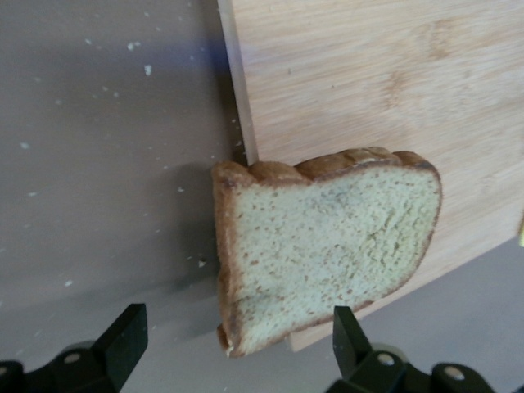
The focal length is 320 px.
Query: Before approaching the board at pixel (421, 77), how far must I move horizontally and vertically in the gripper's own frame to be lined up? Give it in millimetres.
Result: Right: 97 millimetres; up: 124 millimetres
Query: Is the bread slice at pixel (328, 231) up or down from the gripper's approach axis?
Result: Up
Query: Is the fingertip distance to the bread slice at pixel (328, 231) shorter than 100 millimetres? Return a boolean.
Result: True
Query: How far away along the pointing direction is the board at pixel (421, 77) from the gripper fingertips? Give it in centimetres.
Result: 2.2 centimetres
